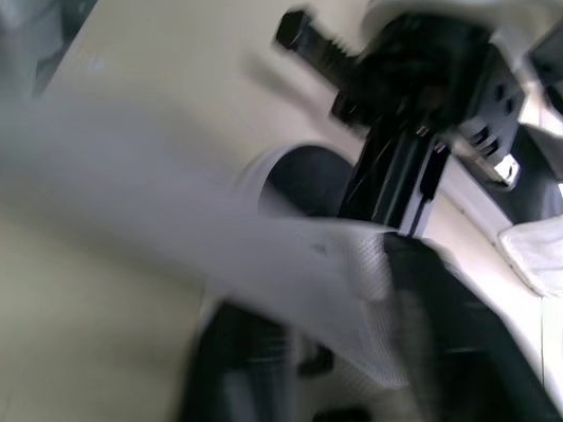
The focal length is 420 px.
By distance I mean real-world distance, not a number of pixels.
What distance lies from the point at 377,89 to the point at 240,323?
0.093 meters

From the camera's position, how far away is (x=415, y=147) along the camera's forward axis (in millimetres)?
125

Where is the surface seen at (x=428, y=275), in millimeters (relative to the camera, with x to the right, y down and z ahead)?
(28, 12, 77)

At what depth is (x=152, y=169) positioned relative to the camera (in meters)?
0.115

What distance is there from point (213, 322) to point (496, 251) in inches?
10.03

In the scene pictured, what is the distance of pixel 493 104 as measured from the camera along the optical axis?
123mm

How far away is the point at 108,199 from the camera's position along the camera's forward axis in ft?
0.345

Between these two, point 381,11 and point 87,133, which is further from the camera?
point 381,11

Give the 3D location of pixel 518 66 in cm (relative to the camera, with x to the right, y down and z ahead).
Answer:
(7.0, -4.3, 12.0)

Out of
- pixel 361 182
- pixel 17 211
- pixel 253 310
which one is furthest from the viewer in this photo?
pixel 361 182

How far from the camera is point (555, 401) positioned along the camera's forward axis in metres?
0.060

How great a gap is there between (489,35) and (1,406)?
0.534 feet

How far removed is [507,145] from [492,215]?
5.09 inches

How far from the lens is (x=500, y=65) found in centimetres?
11.9

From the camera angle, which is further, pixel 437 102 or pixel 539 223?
pixel 539 223

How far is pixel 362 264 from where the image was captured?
9.1 centimetres

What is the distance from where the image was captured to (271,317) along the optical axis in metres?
0.073

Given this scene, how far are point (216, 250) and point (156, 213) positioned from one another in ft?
0.063

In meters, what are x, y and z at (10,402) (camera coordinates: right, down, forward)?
(-0.066, 0.047, 0.099)

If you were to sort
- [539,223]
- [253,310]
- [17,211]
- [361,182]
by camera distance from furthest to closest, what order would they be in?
[539,223]
[361,182]
[17,211]
[253,310]

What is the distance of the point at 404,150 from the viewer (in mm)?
124

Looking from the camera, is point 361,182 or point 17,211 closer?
point 17,211
